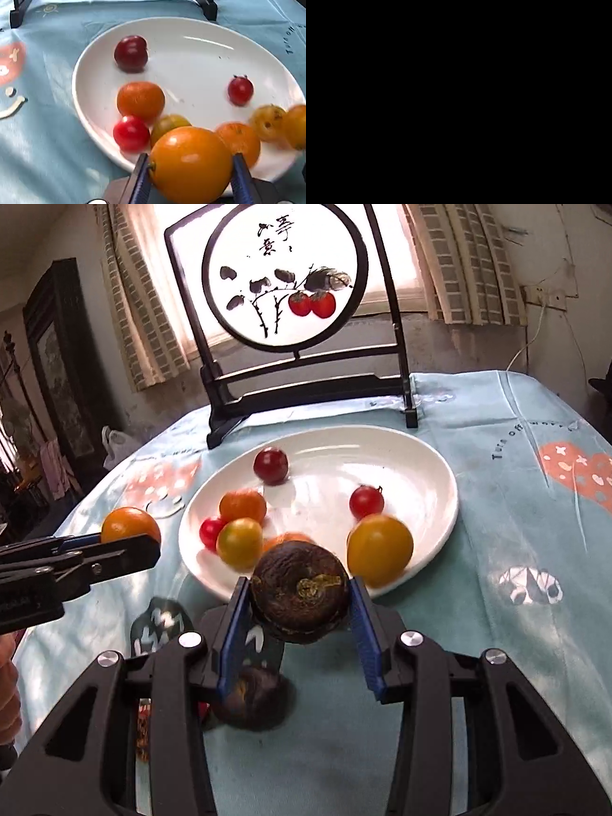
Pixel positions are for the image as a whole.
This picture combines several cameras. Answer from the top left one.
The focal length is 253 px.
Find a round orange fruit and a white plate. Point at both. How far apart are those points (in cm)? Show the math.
Round orange fruit: at (190, 167), depth ≈ 9.9 cm
White plate: at (202, 40), depth ≈ 35.1 cm
Offset across the image ≈ 10.8 cm
Depth offset = 35.1 - 9.9 = 25.2 cm
Distance = √(offset across the image² + depth offset²) = √(10.8² + 25.2²) = 27.4 cm
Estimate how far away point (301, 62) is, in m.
0.38
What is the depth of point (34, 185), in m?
0.17
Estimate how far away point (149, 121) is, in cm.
22.2
